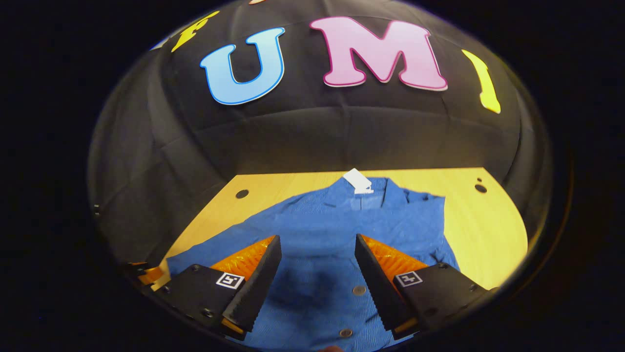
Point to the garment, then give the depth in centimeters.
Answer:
(337, 229), 34.0 centimeters

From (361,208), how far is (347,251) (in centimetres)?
14.6

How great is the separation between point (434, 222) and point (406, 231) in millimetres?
82

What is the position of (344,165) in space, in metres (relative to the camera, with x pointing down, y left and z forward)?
(-0.058, -0.112, 0.546)

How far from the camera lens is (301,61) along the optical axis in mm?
320

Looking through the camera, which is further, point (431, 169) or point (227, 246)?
point (431, 169)

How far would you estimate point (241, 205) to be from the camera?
0.487 meters

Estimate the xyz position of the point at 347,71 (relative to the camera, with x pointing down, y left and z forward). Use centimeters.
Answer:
(-33.7, -9.4, 32.4)

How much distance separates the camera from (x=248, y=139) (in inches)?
20.65

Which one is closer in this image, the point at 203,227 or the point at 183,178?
the point at 203,227

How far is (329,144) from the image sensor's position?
19.65 inches

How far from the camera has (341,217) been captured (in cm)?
37.2

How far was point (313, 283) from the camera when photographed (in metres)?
0.229

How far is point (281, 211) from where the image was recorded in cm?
42.5

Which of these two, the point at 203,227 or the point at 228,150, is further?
the point at 228,150

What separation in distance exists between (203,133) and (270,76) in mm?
397

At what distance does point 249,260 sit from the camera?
0.315ft

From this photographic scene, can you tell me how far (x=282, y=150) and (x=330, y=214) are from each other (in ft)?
1.014
